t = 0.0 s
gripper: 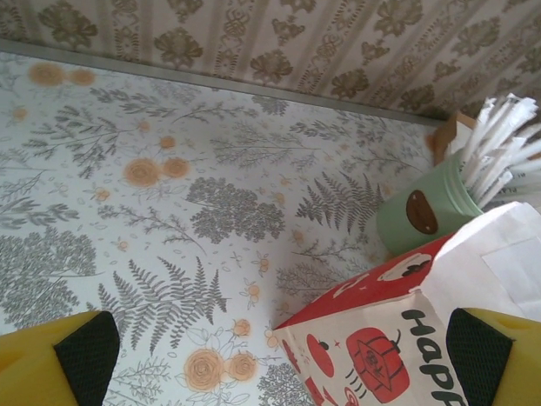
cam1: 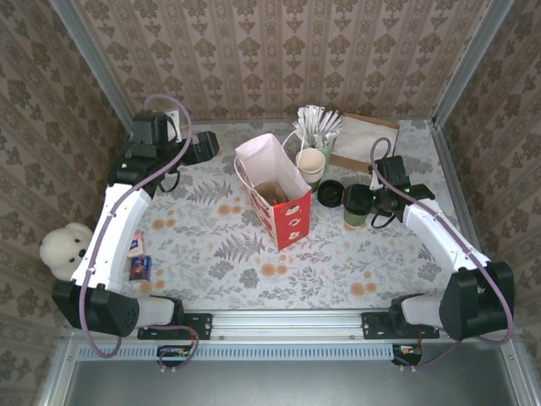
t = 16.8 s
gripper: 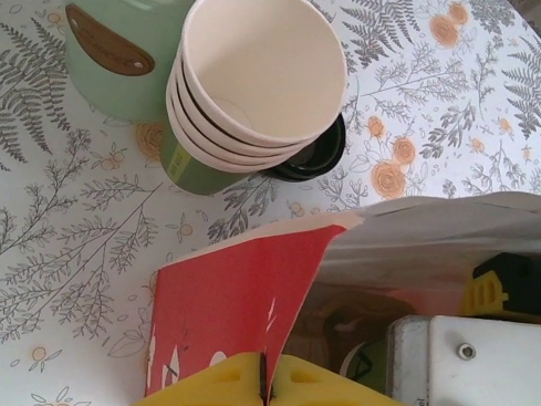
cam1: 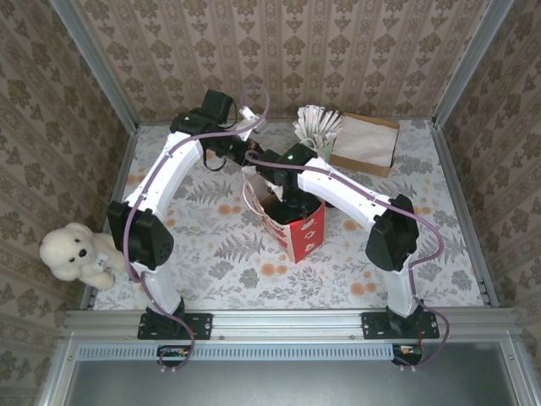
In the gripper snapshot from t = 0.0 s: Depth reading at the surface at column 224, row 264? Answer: approx. 16.0 inches
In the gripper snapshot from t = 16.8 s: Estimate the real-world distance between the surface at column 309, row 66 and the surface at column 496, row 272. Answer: approx. 5.6 inches
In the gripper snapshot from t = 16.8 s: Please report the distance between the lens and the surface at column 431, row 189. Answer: approx. 17.6 inches
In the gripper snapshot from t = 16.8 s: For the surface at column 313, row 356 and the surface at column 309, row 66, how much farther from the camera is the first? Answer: approx. 2.9 inches
